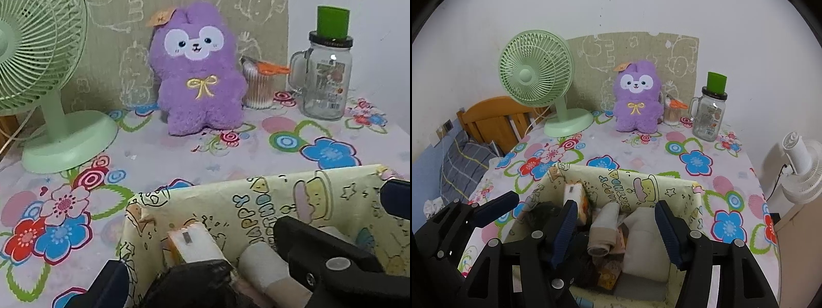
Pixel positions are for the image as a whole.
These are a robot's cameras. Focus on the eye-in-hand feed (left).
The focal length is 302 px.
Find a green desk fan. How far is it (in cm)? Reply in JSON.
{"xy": [22, 64], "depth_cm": 26.3}
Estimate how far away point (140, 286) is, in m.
0.161
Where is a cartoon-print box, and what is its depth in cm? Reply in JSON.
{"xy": [266, 206], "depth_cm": 21.3}
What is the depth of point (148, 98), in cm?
54.7
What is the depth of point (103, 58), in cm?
48.1
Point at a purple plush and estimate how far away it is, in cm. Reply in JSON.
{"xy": [199, 74], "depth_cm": 41.4}
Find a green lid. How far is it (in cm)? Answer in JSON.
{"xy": [333, 22], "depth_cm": 38.2}
